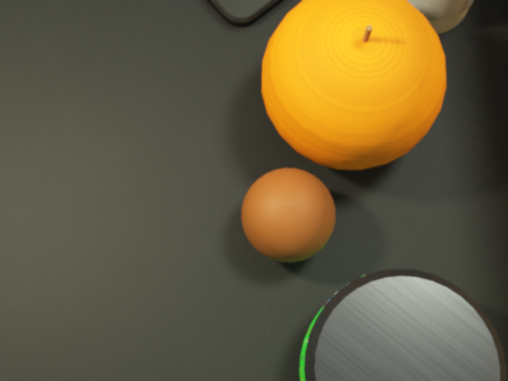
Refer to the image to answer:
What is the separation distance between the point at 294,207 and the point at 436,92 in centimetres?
7.8

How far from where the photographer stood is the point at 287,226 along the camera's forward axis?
319 mm

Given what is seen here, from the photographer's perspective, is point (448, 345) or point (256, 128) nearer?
point (448, 345)

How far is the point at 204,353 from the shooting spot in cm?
34.4

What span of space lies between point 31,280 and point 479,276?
0.21 metres

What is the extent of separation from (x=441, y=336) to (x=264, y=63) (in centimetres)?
14.0

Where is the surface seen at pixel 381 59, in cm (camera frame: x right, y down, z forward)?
(5.2, -5.3, 30.2)

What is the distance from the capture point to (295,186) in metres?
0.32

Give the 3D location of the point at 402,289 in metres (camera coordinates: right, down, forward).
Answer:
(0.063, 0.042, 0.318)

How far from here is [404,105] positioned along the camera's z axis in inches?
12.08

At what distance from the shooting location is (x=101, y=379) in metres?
0.34

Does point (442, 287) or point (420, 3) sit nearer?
point (442, 287)

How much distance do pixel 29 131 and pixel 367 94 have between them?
17.3 centimetres

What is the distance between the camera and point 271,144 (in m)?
0.37

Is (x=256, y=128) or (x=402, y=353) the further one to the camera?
(x=256, y=128)

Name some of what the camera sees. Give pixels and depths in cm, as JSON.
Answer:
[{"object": "ball", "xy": [288, 215], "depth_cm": 31.9}]

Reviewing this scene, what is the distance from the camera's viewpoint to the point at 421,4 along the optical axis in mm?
364

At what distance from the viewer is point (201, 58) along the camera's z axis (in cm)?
38.4
